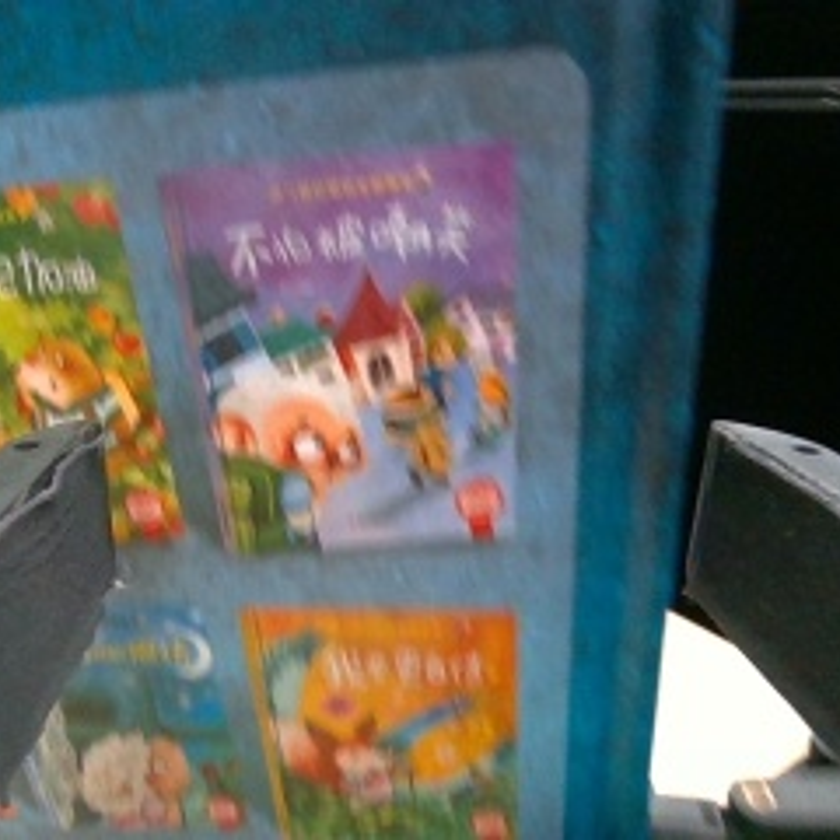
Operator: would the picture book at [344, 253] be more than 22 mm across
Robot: Yes
